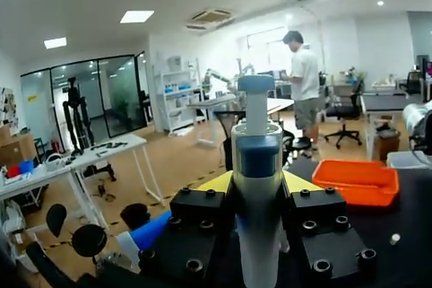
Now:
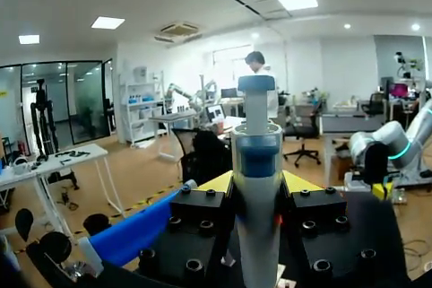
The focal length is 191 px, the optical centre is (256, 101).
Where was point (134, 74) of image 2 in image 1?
[169, 64]
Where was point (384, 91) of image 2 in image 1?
[421, 70]
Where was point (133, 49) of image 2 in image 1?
[166, 40]
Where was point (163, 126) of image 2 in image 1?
[201, 113]
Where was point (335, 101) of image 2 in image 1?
[373, 80]
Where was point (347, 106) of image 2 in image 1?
[385, 85]
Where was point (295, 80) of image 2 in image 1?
[332, 60]
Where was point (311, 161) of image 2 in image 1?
[352, 142]
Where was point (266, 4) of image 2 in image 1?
out of view
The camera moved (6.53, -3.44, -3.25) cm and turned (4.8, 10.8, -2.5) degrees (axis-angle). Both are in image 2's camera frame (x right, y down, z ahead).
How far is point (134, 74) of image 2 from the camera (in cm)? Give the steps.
Same point in image 1: (169, 64)
Lens distortion: too large to triangulate
Depth by eye ≈ 403.1 cm
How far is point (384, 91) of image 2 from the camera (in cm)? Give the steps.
Same point in image 1: (421, 70)
Lens distortion: too large to triangulate
Depth by eye ≈ 420.0 cm
